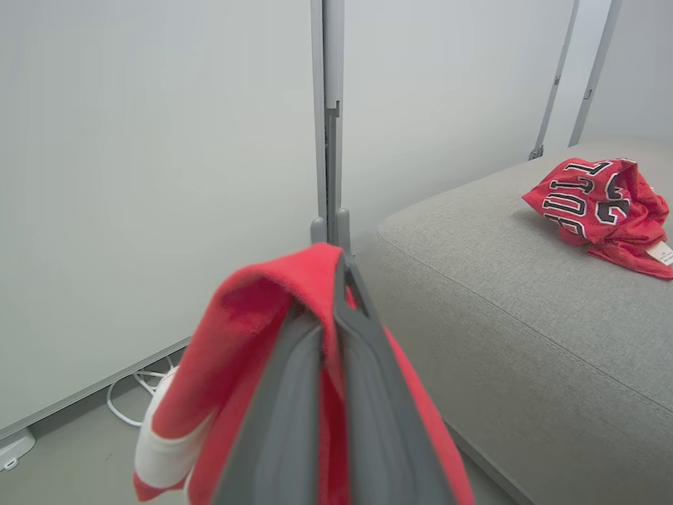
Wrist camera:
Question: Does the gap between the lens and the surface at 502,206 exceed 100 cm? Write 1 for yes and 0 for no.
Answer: 0

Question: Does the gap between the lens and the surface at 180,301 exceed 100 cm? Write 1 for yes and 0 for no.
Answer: 0

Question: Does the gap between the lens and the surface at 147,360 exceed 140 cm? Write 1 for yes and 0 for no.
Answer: 0

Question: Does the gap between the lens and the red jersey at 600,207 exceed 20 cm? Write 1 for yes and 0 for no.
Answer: 1

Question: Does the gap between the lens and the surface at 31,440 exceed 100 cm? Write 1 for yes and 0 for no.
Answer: 0

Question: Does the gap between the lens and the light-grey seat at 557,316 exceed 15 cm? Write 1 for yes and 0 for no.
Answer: 1

